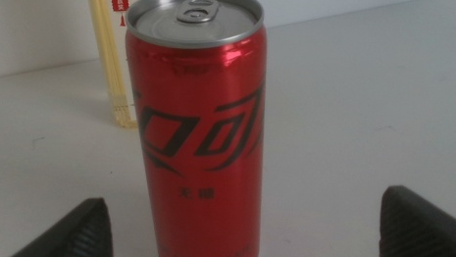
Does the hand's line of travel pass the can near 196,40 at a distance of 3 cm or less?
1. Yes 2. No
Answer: 2.
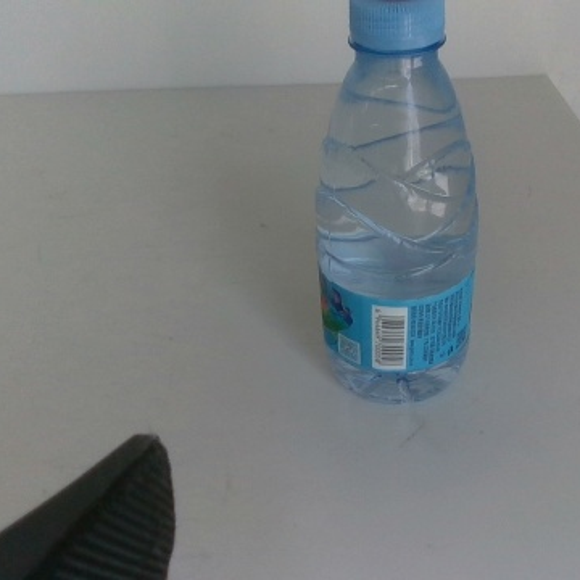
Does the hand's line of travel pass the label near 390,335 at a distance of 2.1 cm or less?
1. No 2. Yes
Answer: 1.
